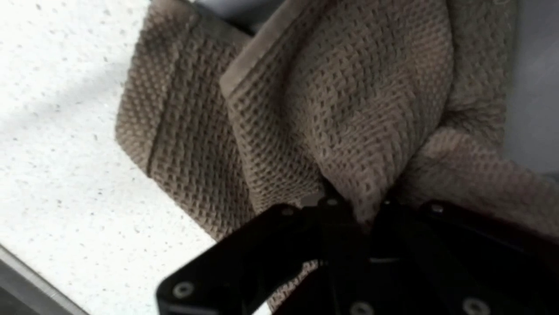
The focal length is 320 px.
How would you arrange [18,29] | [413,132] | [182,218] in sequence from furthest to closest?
[182,218], [18,29], [413,132]

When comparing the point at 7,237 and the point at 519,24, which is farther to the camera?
the point at 7,237

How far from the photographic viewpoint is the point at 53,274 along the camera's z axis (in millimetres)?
254

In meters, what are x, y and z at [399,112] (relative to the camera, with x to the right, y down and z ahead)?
(0.047, -0.018, 0.126)

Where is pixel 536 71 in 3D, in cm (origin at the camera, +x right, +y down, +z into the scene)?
(11.7, -4.0, 14.7)

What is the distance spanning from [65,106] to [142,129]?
0.253ft

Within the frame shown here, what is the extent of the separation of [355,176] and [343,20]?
0.061 meters

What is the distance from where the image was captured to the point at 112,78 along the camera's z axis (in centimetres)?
16.2

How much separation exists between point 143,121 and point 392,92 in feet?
0.330

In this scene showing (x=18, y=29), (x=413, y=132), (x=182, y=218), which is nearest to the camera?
(x=413, y=132)

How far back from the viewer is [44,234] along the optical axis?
0.753ft

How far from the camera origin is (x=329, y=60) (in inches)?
5.04

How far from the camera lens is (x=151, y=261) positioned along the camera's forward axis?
9.33 inches

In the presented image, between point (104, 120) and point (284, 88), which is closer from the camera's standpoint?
point (284, 88)

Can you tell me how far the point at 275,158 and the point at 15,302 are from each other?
298mm

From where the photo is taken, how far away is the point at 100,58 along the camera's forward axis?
0.157 metres

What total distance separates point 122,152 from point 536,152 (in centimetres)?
22.8

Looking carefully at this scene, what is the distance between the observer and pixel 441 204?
12.1cm

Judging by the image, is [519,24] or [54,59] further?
[54,59]

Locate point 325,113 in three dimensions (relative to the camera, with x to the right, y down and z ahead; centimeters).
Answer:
(1.8, -1.8, 13.2)

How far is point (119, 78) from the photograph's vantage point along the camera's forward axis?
6.38 inches

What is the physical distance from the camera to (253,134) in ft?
0.449

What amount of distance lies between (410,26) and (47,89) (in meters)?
0.179
